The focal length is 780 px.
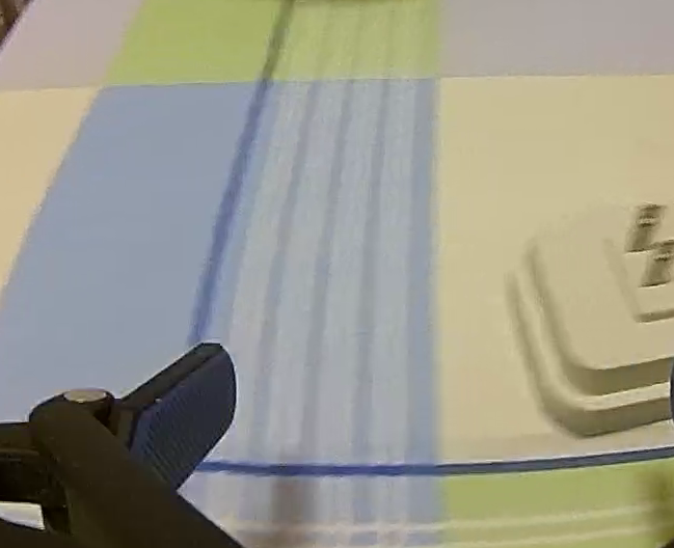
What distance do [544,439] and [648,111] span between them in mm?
155

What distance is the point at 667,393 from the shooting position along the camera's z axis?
193 mm

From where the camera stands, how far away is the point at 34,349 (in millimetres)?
237

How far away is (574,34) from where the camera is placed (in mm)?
326

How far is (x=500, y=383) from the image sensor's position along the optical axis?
218 millimetres

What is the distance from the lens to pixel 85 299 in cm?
24.9

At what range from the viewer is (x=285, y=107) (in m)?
0.305

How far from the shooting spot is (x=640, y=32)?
32.6cm

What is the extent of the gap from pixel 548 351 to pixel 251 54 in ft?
0.643

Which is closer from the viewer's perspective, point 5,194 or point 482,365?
point 482,365

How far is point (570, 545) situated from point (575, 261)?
7.9 centimetres

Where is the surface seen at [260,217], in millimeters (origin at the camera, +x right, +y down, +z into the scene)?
(-27, -19, 267)

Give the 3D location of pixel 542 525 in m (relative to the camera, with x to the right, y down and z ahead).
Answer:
(0.051, 0.067, 0.189)

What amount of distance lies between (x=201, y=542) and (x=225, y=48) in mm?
294

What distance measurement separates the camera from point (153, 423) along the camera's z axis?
4.59 inches

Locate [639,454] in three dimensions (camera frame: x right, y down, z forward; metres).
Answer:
(0.081, 0.052, 0.198)

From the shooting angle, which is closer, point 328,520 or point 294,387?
point 328,520

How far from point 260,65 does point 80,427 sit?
0.253 metres

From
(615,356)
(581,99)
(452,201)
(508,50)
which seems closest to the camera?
(615,356)

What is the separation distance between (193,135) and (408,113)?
0.085 metres

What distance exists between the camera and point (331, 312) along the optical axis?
0.787 feet

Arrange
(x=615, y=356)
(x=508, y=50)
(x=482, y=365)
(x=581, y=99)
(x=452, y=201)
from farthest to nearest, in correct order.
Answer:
(x=508, y=50) → (x=581, y=99) → (x=452, y=201) → (x=482, y=365) → (x=615, y=356)

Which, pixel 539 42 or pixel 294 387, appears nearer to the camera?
pixel 294 387
